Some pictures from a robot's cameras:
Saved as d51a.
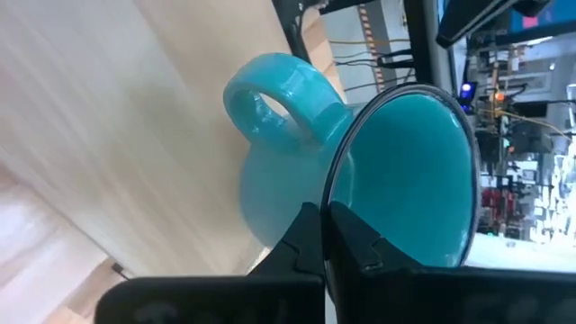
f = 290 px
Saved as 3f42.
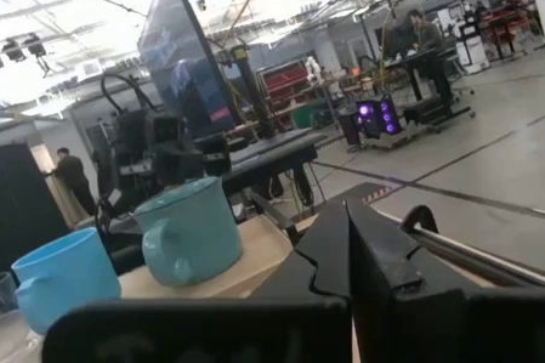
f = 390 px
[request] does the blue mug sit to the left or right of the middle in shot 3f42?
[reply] left
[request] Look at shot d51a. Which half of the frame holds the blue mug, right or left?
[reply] right
